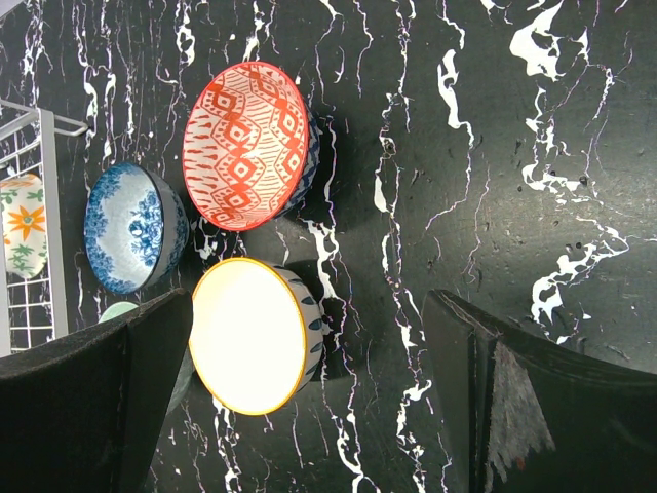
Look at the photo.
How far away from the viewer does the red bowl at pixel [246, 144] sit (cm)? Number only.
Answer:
33.1
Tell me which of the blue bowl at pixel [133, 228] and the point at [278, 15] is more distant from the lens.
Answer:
blue bowl at pixel [133, 228]
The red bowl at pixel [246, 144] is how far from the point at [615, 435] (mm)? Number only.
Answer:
317
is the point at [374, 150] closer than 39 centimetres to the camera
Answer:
yes
